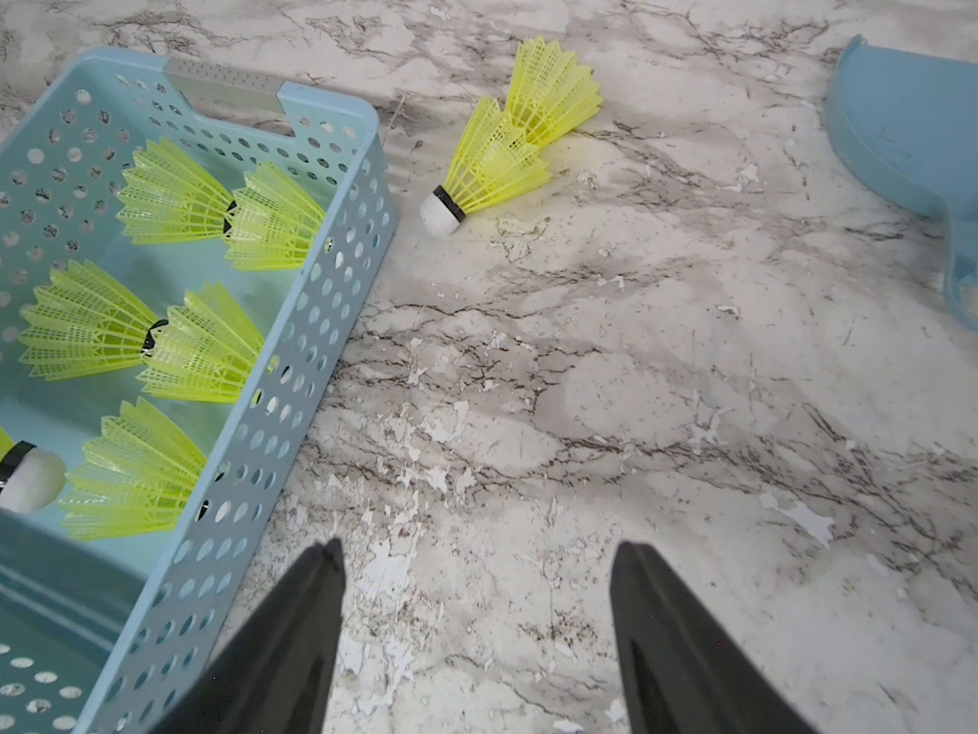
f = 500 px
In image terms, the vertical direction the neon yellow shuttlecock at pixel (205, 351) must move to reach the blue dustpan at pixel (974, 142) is up.
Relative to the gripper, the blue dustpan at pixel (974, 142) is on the right.
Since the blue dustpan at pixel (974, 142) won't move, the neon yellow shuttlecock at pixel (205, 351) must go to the right in the image to meet it.
